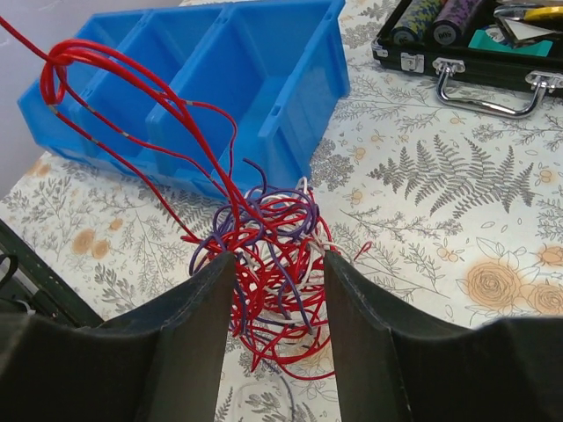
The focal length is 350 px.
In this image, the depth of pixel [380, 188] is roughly 375 mm.
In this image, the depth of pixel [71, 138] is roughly 567 mm.
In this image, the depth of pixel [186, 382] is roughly 76 mm.
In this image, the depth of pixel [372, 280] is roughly 332 mm.
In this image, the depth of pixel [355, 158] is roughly 404 mm.
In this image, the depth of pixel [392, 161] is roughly 386 mm.
